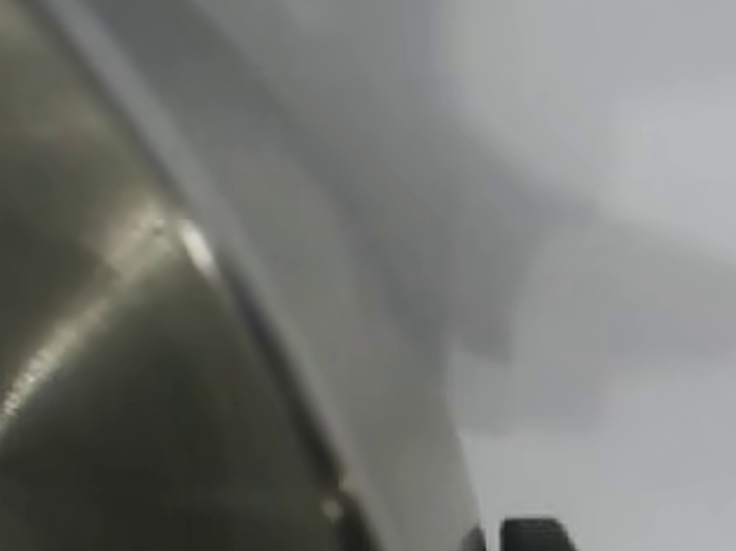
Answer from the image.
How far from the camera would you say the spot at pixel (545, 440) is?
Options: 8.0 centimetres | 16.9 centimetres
16.9 centimetres
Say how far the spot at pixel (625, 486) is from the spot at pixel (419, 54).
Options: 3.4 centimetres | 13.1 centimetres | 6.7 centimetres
6.7 centimetres
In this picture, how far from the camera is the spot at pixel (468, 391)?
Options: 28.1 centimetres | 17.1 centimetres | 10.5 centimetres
17.1 centimetres
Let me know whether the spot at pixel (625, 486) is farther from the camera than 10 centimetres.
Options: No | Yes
Yes
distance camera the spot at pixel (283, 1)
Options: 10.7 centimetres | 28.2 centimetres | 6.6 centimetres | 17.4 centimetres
17.4 centimetres
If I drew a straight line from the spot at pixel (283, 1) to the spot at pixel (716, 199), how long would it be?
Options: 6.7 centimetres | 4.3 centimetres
6.7 centimetres
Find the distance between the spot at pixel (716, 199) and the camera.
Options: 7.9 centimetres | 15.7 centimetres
15.7 centimetres
